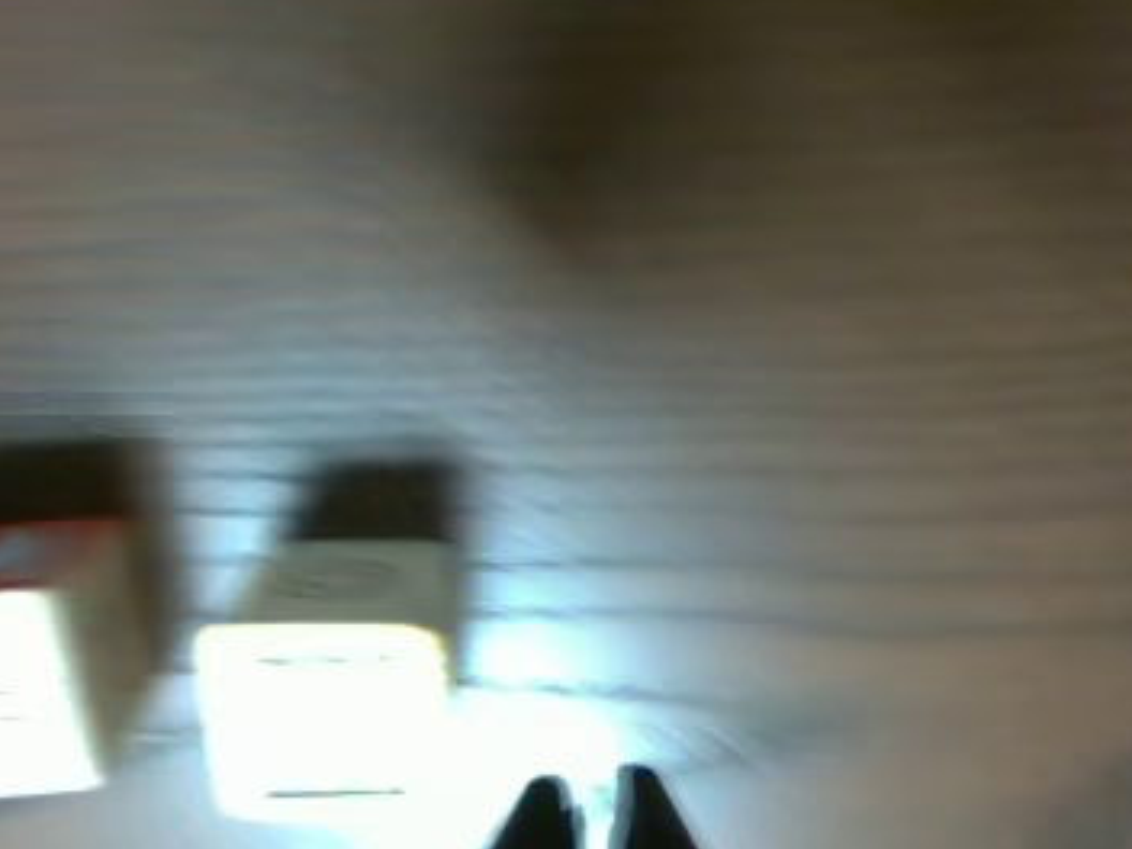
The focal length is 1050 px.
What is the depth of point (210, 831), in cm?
18.1
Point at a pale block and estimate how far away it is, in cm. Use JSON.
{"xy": [323, 670], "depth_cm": 14.2}
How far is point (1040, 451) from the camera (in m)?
0.16
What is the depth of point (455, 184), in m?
0.15
